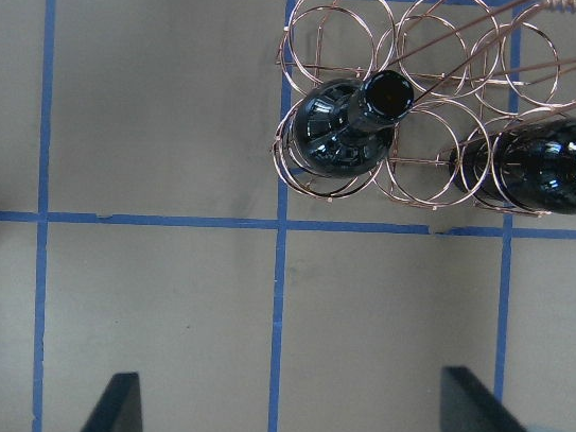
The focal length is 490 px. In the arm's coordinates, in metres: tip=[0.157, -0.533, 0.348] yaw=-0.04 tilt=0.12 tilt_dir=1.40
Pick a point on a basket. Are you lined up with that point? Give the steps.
Basket: at (439, 51)
Spot straight below the gripper: (258, 264)
Gap right in the picture ≈ 0.190 m
Gap up in the picture ≈ 0.218 m
Picture right, in the arm's axes = (cos(yaw), sin(yaw)) = (cos(-0.04), sin(-0.04)) = (0.999, -0.040)
Picture up, in the arm's axes = (-sin(yaw), cos(yaw)) = (0.040, 0.999)
Move = gap right × picture right + gap up × picture up = 0.190 × (0.999, -0.040) + 0.218 × (0.040, 0.999) = (0.199, 0.210) m
New position = tip + move = (0.157, -0.533) + (0.199, 0.210) = (0.356, -0.323) m
Length of the move = √(0.199² + 0.210²) = 0.289 m
Lined up (within 0.02 m)? 0.289 ≥ 0.02, so no
